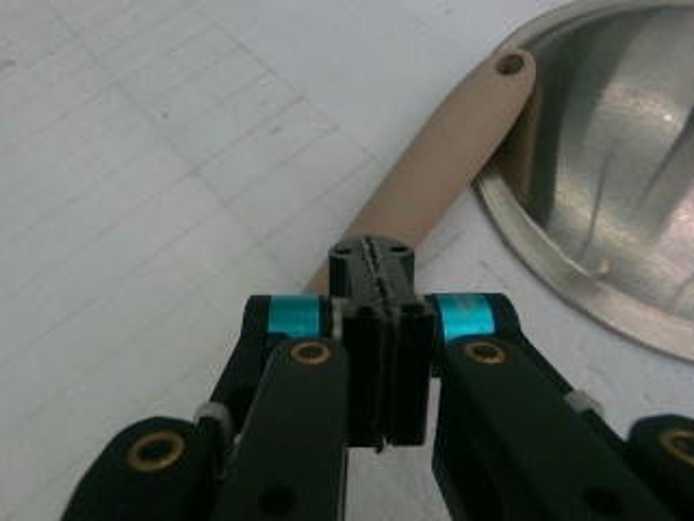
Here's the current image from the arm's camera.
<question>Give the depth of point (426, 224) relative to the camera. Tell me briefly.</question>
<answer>Approximately 13.7 cm.</answer>
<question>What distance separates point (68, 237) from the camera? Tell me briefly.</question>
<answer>Estimated at 15.0 cm.</answer>
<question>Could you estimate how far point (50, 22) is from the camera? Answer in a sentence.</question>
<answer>It's roughly 20.1 cm from the lens.</answer>
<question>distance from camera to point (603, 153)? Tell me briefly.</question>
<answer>Somewhere near 15.2 cm.</answer>
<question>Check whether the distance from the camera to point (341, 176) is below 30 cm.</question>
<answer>Yes</answer>
